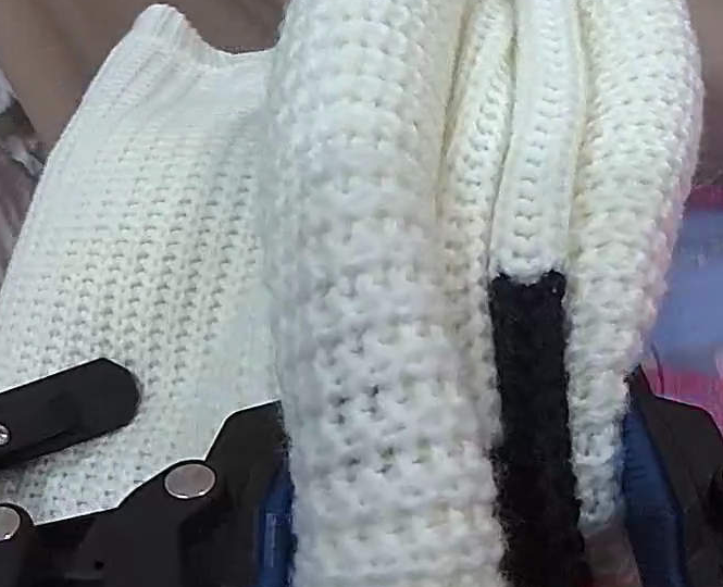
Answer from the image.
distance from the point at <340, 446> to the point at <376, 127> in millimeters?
~42 mm.

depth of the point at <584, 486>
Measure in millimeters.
~97 mm.

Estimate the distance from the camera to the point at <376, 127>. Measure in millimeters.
~88 mm.

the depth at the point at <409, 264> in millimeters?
~86 mm.

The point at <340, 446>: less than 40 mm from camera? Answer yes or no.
No.

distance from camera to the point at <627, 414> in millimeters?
~97 mm.

